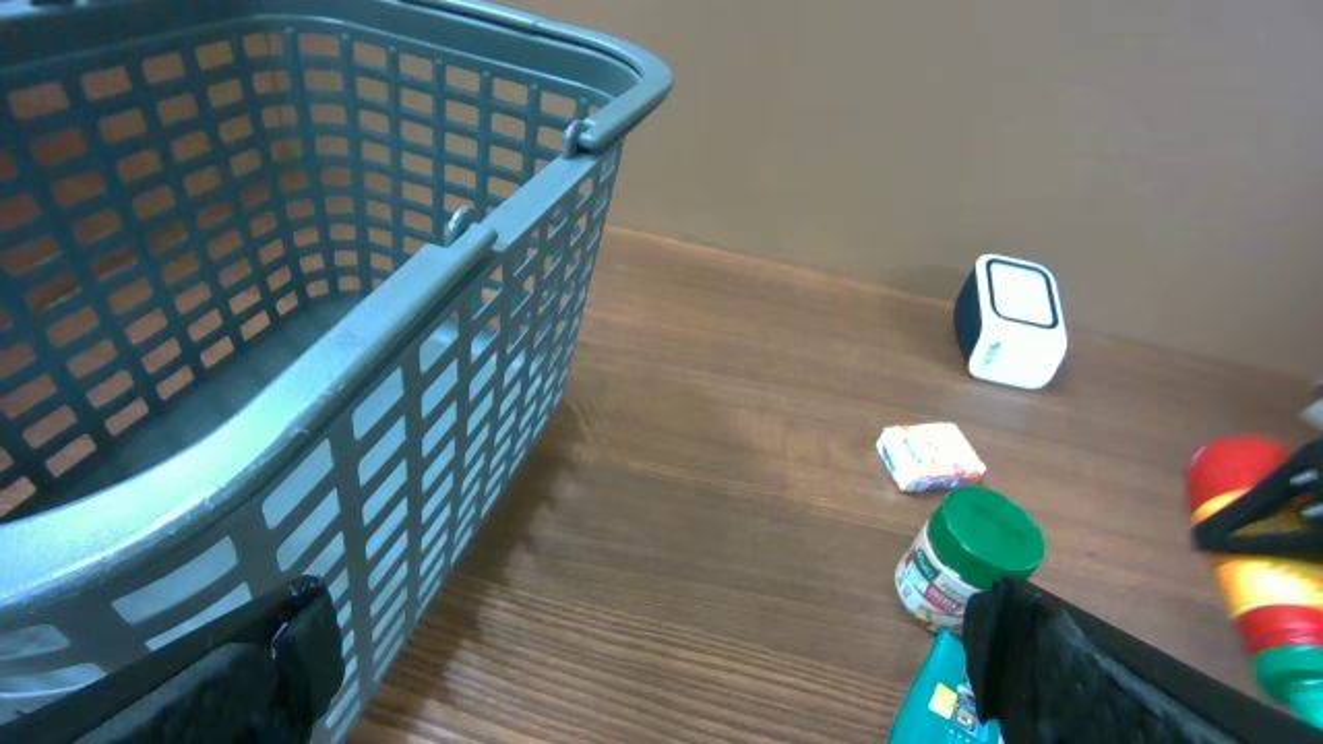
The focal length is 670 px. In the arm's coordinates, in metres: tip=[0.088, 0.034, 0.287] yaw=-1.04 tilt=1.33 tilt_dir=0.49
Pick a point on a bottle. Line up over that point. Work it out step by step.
Bottle: at (1270, 585)
Spot straight below the gripper: below the picture
Gap right in the picture ≈ 0.347 m
Gap up in the picture ≈ 0.145 m
Picture right, in the arm's axes = (cos(yaw), sin(yaw)) = (cos(-1.04), sin(-1.04)) = (0.506, -0.862)
Picture up, in the arm's axes = (-sin(yaw), cos(yaw)) = (0.862, 0.506)
Move = gap right × picture right + gap up × picture up = 0.347 × (0.506, -0.862) + 0.145 × (0.862, 0.506) = (0.301, -0.226) m
Target = tip + move = (0.088, 0.034) + (0.301, -0.226) = (0.389, -0.192) m
Length of the move = √(0.301² + (-0.226)²) = 0.376 m
Lined up already (within 0.02 m)? 0.376 ≥ 0.02, so no
